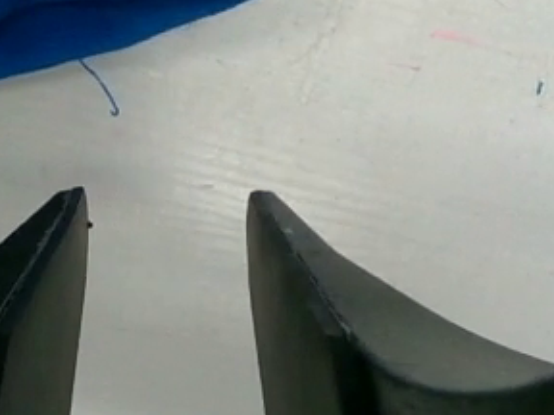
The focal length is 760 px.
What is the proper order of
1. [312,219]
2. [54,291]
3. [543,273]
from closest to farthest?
[54,291], [312,219], [543,273]

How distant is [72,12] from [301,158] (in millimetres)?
81

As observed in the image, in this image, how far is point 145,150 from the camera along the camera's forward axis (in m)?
0.214

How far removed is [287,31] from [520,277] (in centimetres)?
11.2

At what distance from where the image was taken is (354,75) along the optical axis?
0.738 feet

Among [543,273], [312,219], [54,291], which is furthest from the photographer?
[543,273]

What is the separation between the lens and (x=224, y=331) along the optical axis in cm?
23.6

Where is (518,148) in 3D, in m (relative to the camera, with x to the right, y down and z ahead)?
(0.074, -0.019, 0.246)

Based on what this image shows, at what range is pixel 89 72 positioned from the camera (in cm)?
20.4

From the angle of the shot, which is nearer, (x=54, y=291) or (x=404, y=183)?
(x=54, y=291)

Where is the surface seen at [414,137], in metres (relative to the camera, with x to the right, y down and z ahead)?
(0.041, -0.022, 0.235)

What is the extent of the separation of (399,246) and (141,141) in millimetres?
87

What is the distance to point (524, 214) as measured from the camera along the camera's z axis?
25.2cm

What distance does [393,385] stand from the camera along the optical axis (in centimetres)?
6.2

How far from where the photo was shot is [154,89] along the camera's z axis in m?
0.210

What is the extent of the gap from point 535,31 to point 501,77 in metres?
0.017

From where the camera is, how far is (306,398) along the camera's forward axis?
0.092 meters

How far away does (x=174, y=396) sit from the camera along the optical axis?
0.238 m

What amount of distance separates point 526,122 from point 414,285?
61 mm

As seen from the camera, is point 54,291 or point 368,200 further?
point 368,200

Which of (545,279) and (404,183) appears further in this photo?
(545,279)

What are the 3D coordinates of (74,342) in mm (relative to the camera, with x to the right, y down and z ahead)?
(-35, 23, 128)
